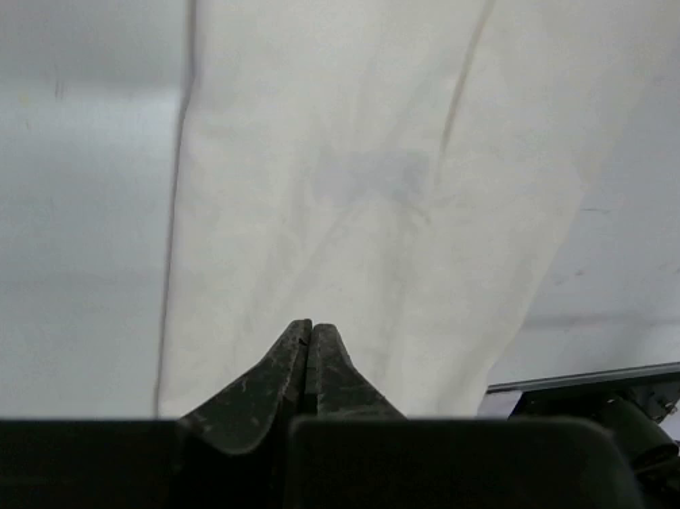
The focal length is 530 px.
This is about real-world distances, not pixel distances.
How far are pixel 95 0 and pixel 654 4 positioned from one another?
241 millimetres

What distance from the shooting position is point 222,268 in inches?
10.31

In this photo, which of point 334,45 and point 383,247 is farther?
point 383,247

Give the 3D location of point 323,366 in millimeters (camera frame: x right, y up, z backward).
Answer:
(-3, -22, -105)

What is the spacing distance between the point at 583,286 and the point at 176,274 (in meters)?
0.268

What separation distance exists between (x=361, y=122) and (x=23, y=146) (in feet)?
0.450

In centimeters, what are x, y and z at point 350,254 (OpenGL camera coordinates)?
(0.6, 0.0, -28.1)

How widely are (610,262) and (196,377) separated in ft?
0.911

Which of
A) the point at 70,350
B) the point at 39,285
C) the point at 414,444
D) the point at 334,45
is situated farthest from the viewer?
the point at 70,350

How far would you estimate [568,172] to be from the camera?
0.296 m

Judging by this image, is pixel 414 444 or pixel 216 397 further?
pixel 216 397

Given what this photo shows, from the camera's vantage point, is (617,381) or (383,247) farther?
(617,381)

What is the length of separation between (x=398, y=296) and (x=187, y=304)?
4.75 inches

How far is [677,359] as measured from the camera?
0.466 metres

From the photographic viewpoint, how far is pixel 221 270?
263mm

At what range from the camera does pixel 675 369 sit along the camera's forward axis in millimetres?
474

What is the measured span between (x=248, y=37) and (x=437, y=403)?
29.2 centimetres

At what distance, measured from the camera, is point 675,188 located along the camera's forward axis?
33.1 cm

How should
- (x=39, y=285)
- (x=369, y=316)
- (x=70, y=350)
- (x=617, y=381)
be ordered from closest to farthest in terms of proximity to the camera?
(x=39, y=285)
(x=70, y=350)
(x=369, y=316)
(x=617, y=381)

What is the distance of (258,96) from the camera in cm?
21.8

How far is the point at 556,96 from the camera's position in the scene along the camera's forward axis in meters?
0.263

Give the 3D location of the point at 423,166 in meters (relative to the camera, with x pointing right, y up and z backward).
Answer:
(0.041, 0.043, -0.263)

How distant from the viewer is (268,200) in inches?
9.72
